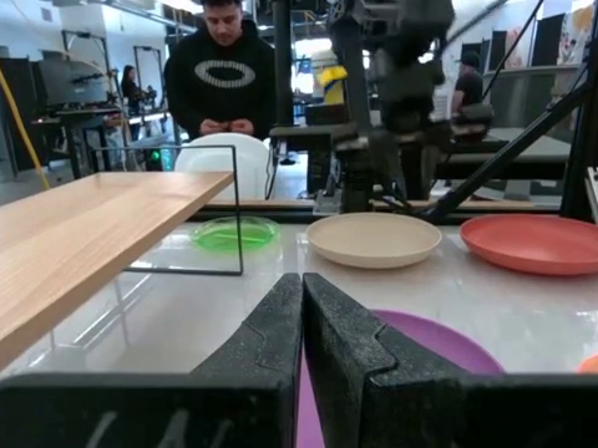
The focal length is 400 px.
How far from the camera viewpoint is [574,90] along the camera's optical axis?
25.90 inches

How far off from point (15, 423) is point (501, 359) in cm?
42.3

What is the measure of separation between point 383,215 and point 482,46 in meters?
5.69

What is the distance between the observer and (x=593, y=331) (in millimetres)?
421

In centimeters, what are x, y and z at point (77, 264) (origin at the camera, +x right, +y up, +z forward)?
(-13.9, -2.5, 24.1)

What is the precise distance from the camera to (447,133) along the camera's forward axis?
1.657 feet

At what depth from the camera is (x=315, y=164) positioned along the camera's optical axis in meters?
1.17

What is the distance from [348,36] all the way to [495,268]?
1.501 ft

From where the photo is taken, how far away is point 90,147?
3.83 m

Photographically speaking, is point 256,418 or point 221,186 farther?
point 221,186

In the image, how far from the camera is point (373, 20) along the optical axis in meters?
0.52

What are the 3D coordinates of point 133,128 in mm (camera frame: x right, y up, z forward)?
(-1925, 1109, 4546)

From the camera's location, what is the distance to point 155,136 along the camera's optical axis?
15.869 ft

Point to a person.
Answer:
[227, 67]

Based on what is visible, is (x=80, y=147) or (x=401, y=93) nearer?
(x=401, y=93)

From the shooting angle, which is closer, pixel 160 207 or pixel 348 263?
pixel 160 207

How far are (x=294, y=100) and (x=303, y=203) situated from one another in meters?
0.46

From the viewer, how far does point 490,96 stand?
7.073ft
